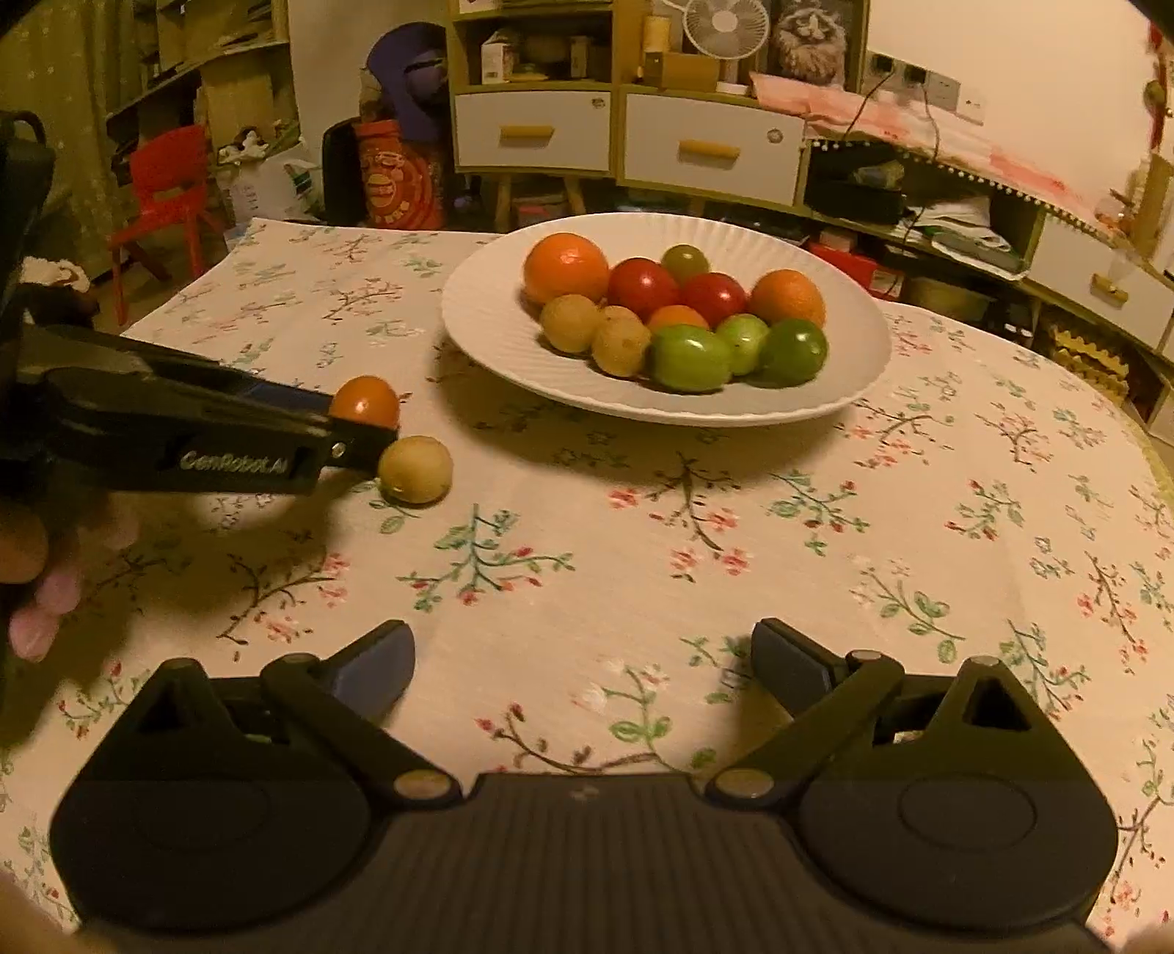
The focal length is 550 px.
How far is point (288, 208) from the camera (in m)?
1.27
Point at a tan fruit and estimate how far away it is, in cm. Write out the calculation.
Position in the image: (572, 319)
Endpoints: (542, 309), (595, 335)
Span in the image = √((595 - 542)² + (335 - 309)²) = 59 px
Actual span ≈ 2.5 cm
Distance = focal length · actual span / span in the image = 550 · 2.5 / 59 = 23.3 cm
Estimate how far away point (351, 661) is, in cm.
9.7
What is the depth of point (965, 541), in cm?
17.4
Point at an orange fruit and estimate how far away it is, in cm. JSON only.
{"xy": [564, 263], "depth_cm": 22.8}
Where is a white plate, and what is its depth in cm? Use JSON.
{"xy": [486, 319], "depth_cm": 22.7}
